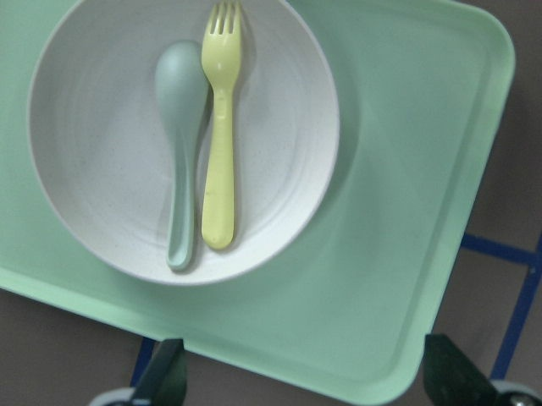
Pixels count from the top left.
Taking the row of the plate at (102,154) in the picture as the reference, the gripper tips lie below it.
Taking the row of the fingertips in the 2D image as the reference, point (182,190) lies above it.
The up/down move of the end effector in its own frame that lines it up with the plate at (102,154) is 80 millimetres up.
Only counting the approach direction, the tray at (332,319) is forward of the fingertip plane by 110 millimetres.
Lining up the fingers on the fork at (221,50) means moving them 46 millimetres to the left and 146 millimetres up.
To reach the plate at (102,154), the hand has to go left.
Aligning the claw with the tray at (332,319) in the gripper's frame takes 28 millimetres to the right and 34 millimetres down.
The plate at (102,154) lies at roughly 267 millimetres from the camera.
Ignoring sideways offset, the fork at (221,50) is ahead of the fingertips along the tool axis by 104 millimetres.
